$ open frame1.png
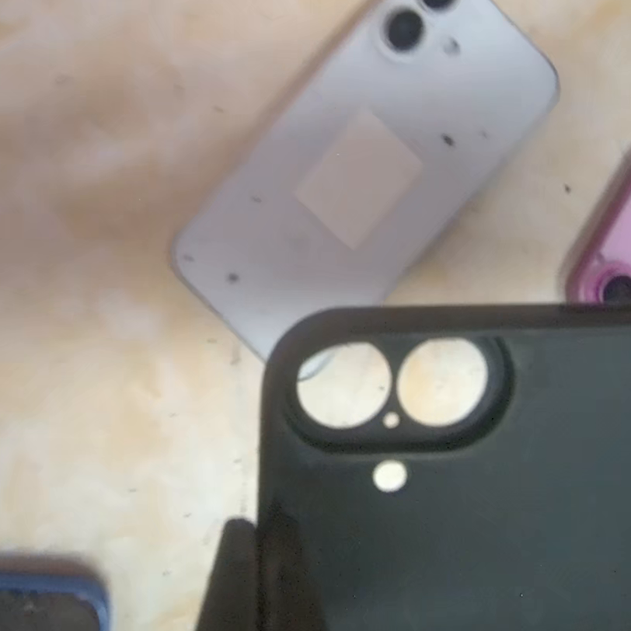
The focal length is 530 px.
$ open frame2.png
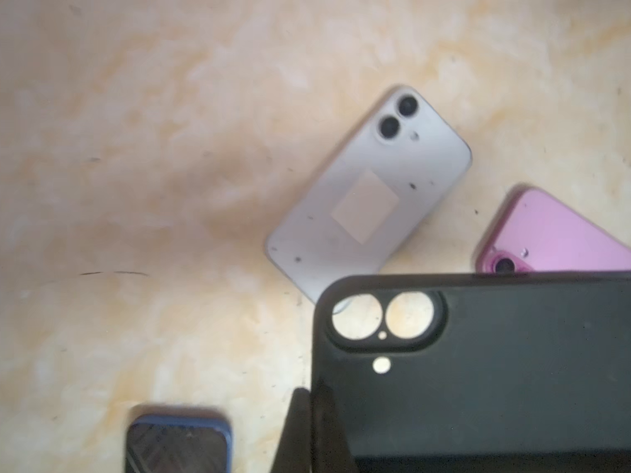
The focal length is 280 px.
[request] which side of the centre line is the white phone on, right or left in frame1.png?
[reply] right
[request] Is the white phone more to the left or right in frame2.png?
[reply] right
